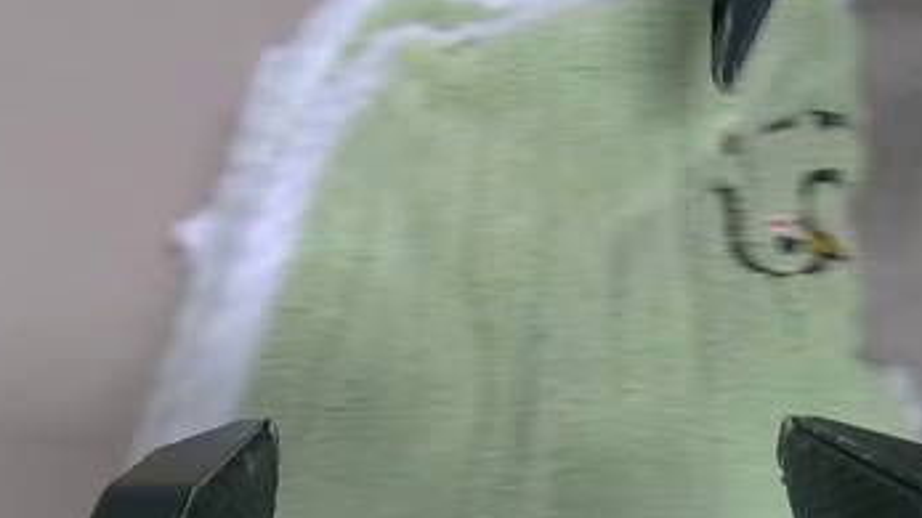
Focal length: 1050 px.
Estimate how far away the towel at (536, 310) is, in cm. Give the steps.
True size ≈ 12.9 cm
Endpoints: (189, 283), (859, 337)
Size in pixels = sqrt((859 - 189)^2 + (337 - 283)^2) = 672 px
Distance from the camera = focal length * true size / size in pixels = 1050 * 12.9 / 672 = 20.2 cm
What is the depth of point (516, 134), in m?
0.22
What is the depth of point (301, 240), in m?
0.21
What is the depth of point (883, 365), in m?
0.19
